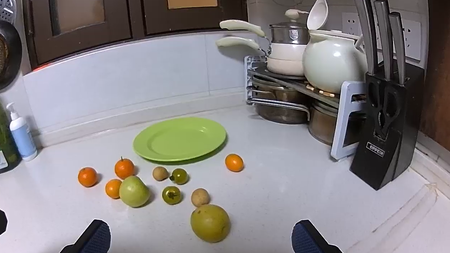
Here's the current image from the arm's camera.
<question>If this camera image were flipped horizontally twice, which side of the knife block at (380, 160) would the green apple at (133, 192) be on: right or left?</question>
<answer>left</answer>
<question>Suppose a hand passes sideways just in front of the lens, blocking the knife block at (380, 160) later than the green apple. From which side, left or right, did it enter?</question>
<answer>left</answer>
